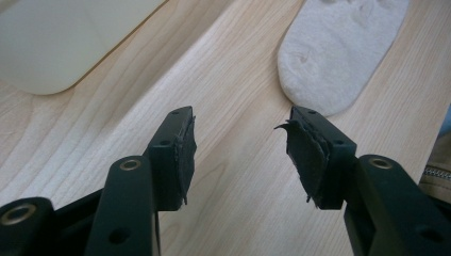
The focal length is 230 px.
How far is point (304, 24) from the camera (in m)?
0.20
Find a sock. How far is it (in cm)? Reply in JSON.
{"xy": [341, 33], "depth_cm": 20.4}
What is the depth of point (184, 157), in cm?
8.8
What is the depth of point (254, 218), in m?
0.15
